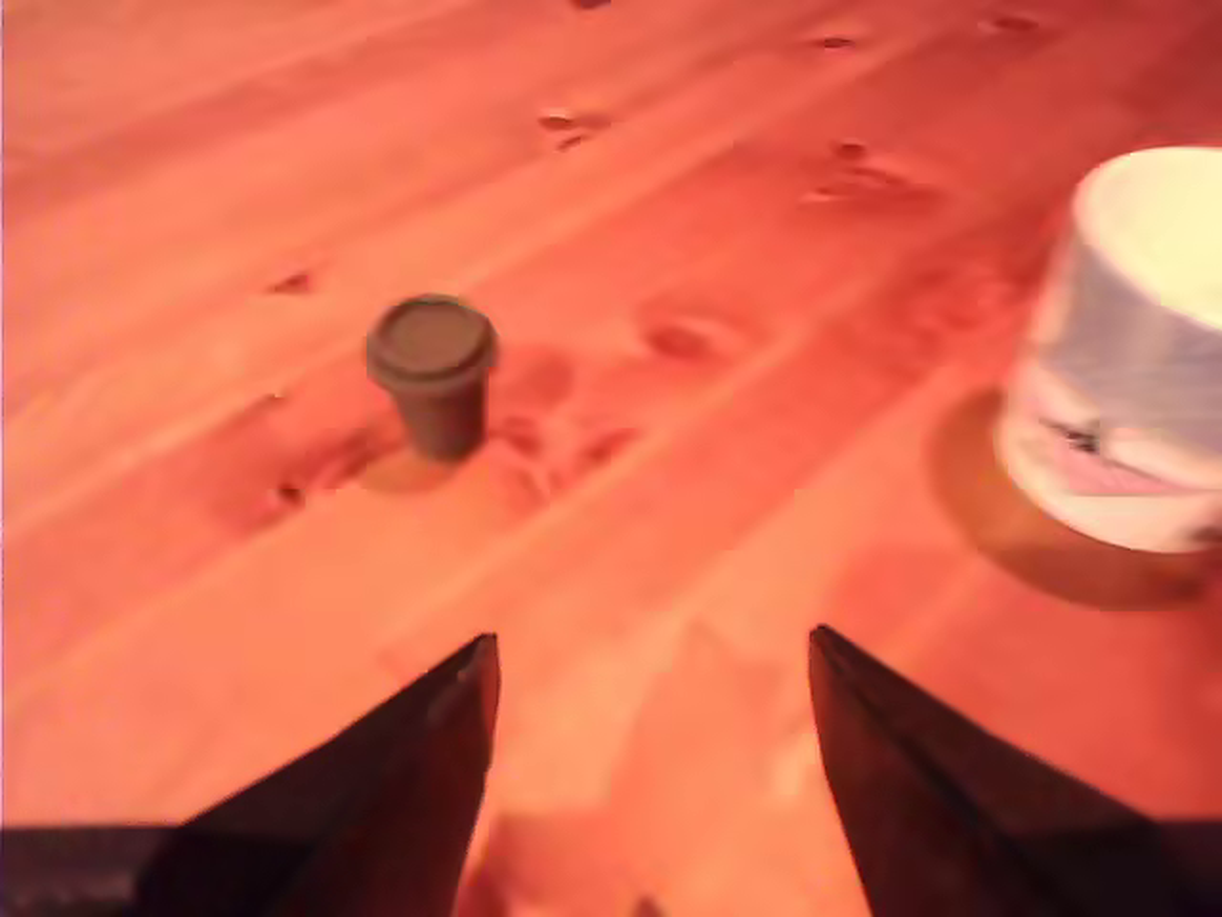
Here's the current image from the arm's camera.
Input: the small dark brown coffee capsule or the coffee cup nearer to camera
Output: coffee cup
